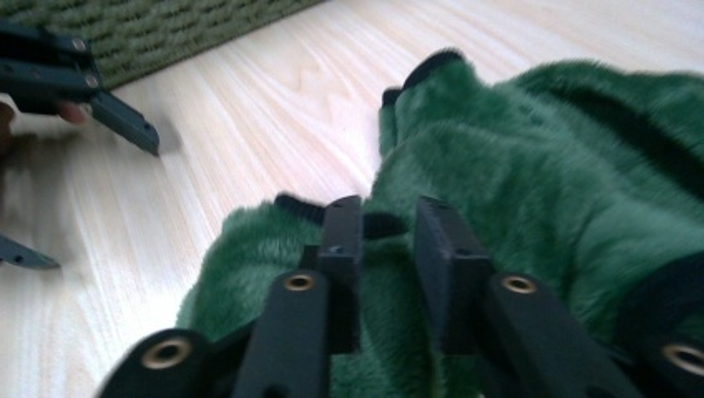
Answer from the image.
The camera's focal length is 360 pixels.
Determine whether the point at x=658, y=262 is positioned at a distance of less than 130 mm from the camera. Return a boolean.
true
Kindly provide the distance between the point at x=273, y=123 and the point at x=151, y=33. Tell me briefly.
~122 mm
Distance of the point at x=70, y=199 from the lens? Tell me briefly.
The point at x=70, y=199 sits about 218 mm away.
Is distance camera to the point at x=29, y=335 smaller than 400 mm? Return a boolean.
true
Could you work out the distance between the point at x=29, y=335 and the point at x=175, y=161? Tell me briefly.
112 mm or so.
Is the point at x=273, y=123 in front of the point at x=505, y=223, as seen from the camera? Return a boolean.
false
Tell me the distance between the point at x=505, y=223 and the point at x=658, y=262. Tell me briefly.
Roughly 36 mm in a straight line.
